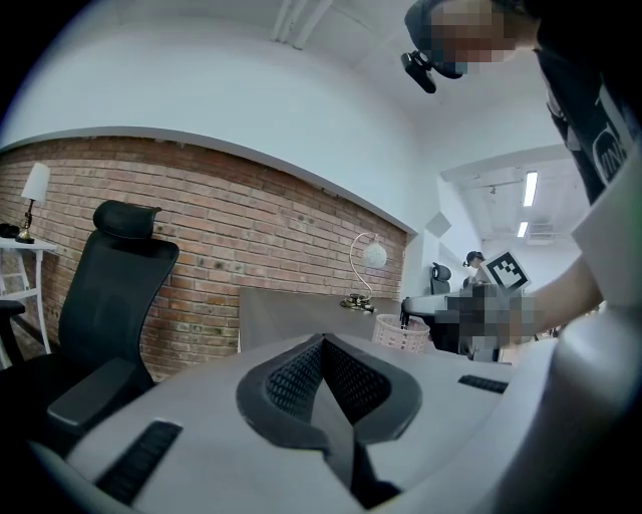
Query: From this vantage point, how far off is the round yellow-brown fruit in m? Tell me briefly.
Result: I can't answer that: there isn't a round yellow-brown fruit in the photo.
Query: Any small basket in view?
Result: Yep
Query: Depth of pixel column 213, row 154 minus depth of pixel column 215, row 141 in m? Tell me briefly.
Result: Close to 0.088 metres.
